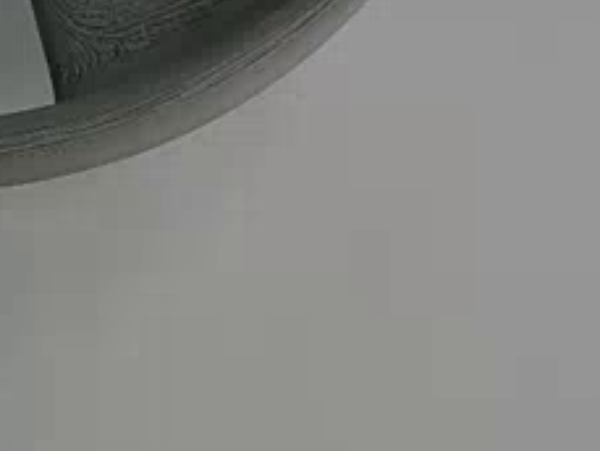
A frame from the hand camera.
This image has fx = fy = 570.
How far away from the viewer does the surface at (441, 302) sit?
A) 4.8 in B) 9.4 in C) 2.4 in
B
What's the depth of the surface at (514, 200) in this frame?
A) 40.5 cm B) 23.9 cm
B
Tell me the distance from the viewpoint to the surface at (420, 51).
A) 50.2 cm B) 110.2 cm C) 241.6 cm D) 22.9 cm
D
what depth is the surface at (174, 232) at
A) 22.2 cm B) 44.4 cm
A
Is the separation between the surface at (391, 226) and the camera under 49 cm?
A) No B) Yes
B
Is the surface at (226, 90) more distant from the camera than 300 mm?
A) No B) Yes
A
